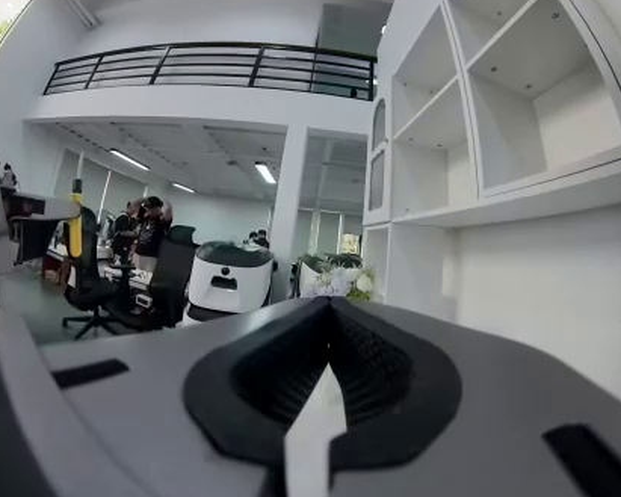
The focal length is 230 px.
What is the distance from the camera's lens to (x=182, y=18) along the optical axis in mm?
2327

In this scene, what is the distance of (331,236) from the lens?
6.19 m

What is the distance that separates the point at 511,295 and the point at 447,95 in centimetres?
58.9

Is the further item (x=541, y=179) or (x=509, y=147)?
(x=509, y=147)

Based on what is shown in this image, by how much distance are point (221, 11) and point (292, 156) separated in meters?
3.10

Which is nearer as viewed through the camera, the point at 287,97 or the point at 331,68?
the point at 287,97

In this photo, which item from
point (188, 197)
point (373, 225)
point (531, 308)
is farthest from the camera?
point (188, 197)

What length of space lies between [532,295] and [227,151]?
13.591 feet

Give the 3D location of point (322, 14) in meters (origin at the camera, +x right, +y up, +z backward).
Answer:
(0.104, 3.706, -2.430)

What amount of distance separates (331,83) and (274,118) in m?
0.93

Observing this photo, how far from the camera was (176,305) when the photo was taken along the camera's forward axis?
1674mm

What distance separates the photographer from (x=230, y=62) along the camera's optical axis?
224.5 centimetres

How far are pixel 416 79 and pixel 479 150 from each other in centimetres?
63.9

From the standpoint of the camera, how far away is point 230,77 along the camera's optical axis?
7.417 ft

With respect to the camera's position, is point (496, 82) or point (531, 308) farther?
point (531, 308)

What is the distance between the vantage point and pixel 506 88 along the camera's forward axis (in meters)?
0.33

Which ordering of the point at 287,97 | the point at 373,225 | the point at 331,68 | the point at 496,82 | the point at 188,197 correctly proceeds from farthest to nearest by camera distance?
the point at 188,197
the point at 331,68
the point at 287,97
the point at 373,225
the point at 496,82

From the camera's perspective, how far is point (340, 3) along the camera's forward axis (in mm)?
2221

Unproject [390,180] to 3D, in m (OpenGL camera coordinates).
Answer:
(0.284, 0.233, -0.746)

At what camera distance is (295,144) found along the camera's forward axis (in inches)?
84.04

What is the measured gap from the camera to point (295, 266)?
1920mm

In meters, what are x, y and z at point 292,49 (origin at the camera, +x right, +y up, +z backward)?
(-0.298, 2.503, -2.196)

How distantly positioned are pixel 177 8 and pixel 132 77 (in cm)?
168.6
